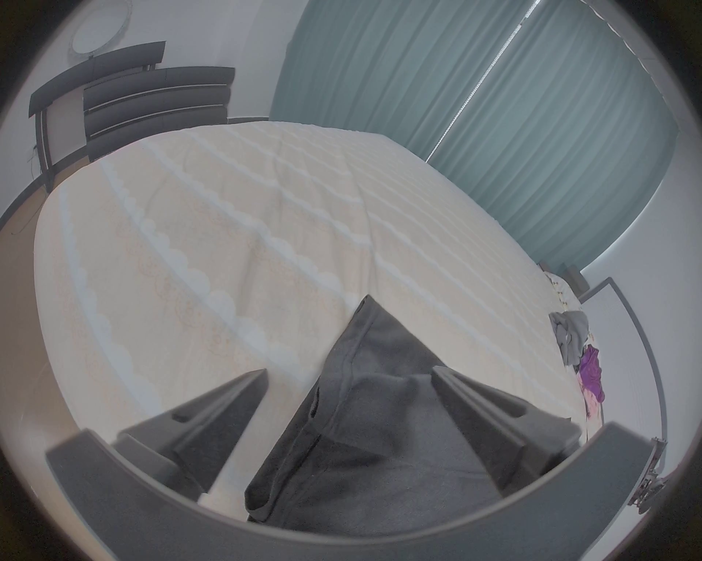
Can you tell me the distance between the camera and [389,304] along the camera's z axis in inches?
7.35

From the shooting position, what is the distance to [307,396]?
109mm

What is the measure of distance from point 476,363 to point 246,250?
0.276 m

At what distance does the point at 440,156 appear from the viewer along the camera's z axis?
1.176 metres

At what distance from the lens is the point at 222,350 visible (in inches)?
4.04

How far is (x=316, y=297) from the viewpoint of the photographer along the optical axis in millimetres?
157

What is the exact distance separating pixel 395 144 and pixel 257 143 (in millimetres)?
954

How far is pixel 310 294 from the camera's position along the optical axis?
15.6 centimetres

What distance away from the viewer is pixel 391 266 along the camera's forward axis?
224 millimetres

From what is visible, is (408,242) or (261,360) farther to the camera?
(408,242)

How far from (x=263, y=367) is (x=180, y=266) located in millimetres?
100

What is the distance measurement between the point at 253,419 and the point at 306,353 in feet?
0.183

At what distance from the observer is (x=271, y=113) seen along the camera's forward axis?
4.831 ft

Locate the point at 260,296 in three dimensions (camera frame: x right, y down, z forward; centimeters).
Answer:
(-6.8, 1.2, 13.6)

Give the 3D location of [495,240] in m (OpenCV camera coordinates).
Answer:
(0.558, -0.154, 0.609)

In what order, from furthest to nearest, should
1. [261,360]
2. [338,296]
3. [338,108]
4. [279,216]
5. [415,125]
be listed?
[338,108]
[415,125]
[279,216]
[338,296]
[261,360]

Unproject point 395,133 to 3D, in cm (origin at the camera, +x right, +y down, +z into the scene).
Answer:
(34.4, -113.2, 121.4)

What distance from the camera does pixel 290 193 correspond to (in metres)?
0.224

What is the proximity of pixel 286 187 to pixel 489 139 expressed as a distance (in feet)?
5.039

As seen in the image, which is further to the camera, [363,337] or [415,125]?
[415,125]

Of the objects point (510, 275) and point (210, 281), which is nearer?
point (210, 281)

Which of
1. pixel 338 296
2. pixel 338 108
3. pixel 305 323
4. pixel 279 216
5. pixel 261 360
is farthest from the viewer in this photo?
pixel 338 108

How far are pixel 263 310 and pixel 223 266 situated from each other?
0.164 ft
